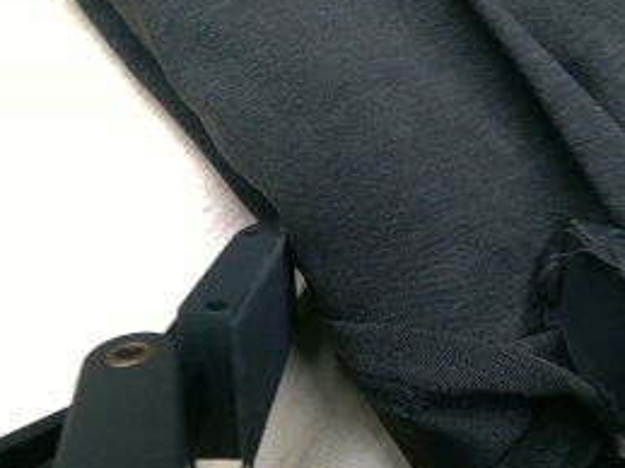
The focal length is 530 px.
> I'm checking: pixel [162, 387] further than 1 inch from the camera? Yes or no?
yes
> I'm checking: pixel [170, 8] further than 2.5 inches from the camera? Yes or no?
yes
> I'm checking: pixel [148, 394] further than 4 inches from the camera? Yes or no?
no
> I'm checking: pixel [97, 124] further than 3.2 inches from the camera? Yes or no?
yes
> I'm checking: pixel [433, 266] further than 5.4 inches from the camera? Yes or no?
no
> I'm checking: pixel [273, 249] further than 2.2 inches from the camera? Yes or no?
yes
